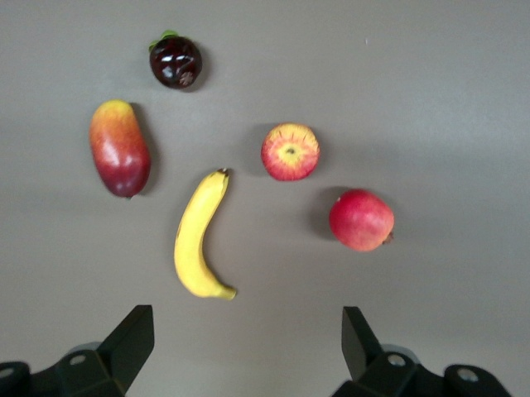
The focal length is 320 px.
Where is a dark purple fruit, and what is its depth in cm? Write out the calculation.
Position in the image: (175, 59)
Opposite edges: (157, 78), (192, 42)
Size in pixels = sqrt((192 - 157)^2 + (78 - 42)^2) = 50 px
Physical size ≈ 5.8 cm
Depth = focal length * physical size / size in pixels = 320 * 5.8 / 50 = 37.1 cm
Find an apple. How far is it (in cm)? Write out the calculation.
Position in the image: (290, 146)
Opposite edges: (261, 151), (319, 151)
Size in pixels = 319 - 261 = 58 px
Physical size ≈ 6.7 cm
Depth = focal length * physical size / size in pixels = 320 * 6.7 / 58 = 37.0 cm
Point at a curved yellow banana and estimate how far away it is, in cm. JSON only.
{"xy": [194, 273], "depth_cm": 43.8}
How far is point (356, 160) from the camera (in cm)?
43.2
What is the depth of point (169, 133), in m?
0.429
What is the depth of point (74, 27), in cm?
39.9
